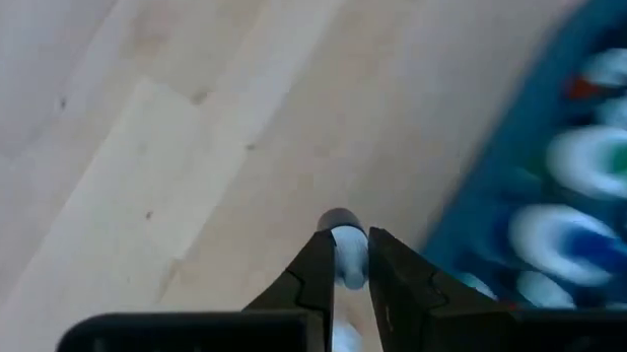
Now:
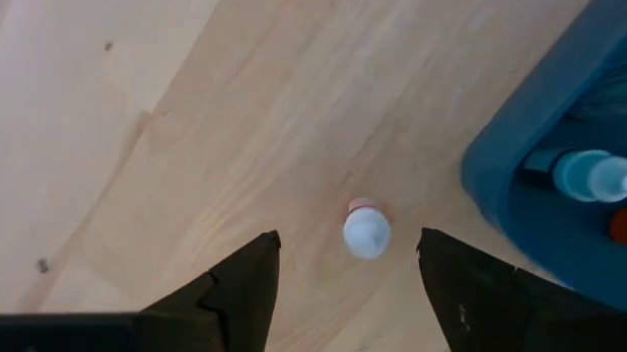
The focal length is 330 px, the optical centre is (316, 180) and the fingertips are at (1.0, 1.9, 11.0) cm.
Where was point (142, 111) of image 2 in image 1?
[174, 258]
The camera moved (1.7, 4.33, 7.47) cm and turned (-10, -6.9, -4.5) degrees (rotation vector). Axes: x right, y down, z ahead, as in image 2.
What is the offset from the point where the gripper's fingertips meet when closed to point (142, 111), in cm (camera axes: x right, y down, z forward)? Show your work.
Same point in image 1: (174, 258)
Lens distortion: small
Without the rotation = (174, 258) rotated by (10, 6.9, 4.5) degrees = (218, 188)
Disparity in y = 188 - 111 = 77 px
Pixels from centre = 188 - 180 = 8 px
Depth = (focal length · move down - pixels from centre · move ahead) / disparity = (330 · 4.33 - 8 · 7.47) / 77 = (1428.9 - 59.76) / 77 = 1369.14 / 77 = 17.8 cm
Right of the camera = (x - centre x) · depth / focal length = (142 - 316) · 17.8 / 330 = -9.4 cm
Down from the camera = (y - centre y) · depth / focal length = (111 - 180) · 17.8 / 330 = -3.7 cm
From the fingertips = (right, down, depth) - fingertips = (-9.4, -3.7, 17.8) - (1.0, 1.9, 11.0) = (-10.4, -5.6, 6.8) cm
Would the fingertips close on that exact spot? no
